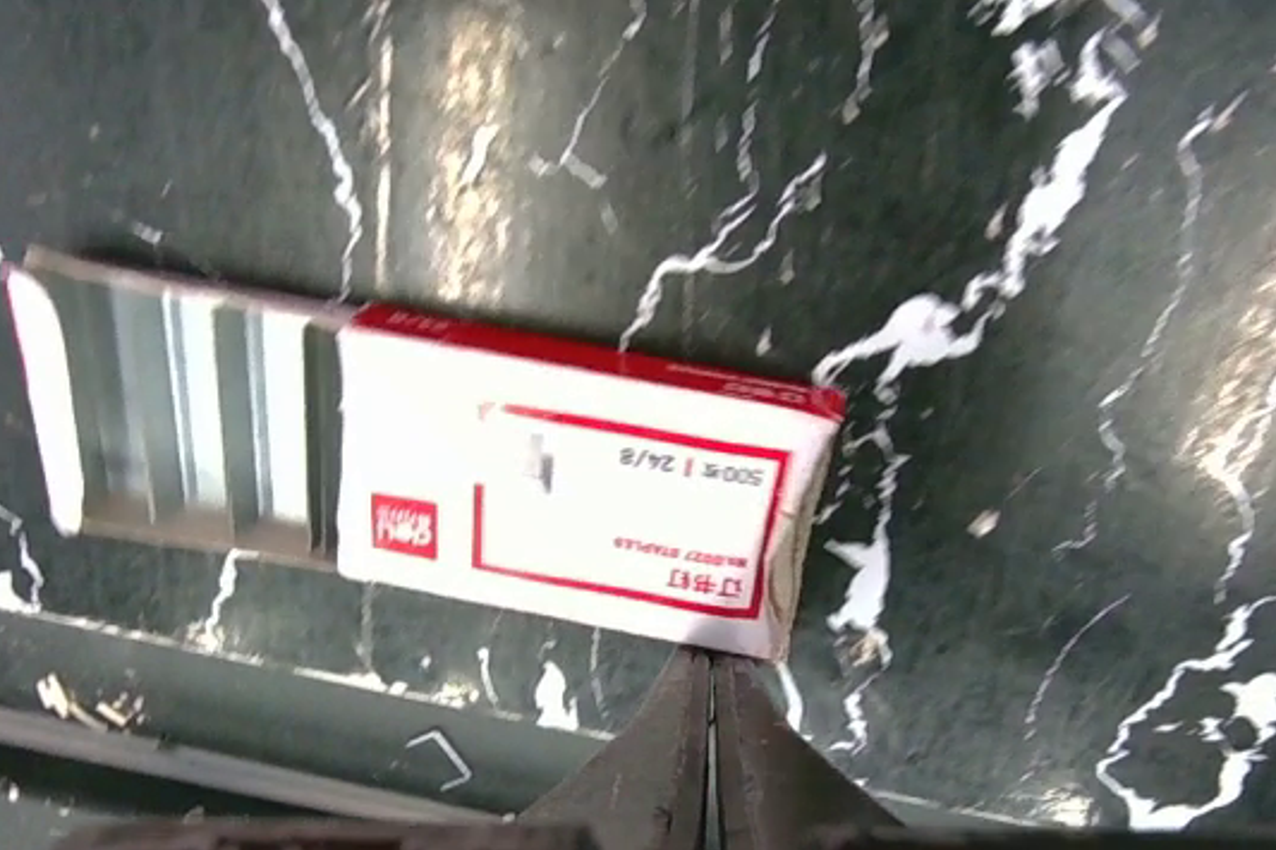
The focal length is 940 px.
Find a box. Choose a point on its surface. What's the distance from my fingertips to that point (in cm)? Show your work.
Where the fingertips would meet: at (714, 681), depth ≈ 14.9 cm
Box: at (580, 482), depth ≈ 13.5 cm
Ahead = object depth − fingertip depth = 13.5 − 14.9 = -1.4 cm
Right of the fingertips ≈ -1.9 cm
Down from the fingertips ≈ -3.0 cm
Distance = √(ahead² + right² + down²) = √((-1.4)² + (-1.9)² + (-3.0)²) = 3.8 cm
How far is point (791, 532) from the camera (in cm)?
13.5
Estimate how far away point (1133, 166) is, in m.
0.11
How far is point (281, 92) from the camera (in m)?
0.12
